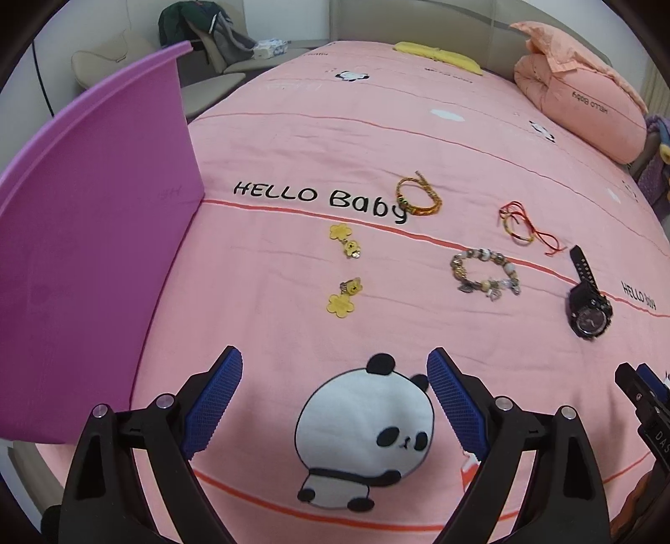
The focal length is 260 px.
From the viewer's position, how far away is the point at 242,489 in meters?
0.124

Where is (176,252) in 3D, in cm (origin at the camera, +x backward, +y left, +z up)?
(-22.6, 16.3, 2.9)

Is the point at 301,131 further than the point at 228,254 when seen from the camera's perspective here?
Yes

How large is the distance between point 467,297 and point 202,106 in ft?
2.693

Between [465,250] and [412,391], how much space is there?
148 millimetres

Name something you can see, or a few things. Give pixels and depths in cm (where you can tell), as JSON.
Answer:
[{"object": "purple bin", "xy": [88, 259]}, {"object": "printed panda", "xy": [364, 431], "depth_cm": 15.0}]

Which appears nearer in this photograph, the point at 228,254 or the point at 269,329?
the point at 269,329

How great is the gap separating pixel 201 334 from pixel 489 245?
28.8cm

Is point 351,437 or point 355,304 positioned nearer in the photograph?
point 351,437

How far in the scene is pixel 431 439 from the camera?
0.474 ft

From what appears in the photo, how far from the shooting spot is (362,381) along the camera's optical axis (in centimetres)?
16.8

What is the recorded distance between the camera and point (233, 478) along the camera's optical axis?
0.128m

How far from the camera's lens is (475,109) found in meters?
0.476

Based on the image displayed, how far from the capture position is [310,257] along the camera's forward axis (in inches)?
8.76

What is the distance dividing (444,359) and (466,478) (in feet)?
0.397

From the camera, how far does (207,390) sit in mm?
77

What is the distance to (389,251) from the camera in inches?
8.94

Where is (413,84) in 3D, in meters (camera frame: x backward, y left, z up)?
(-0.538, -0.215, 0.545)
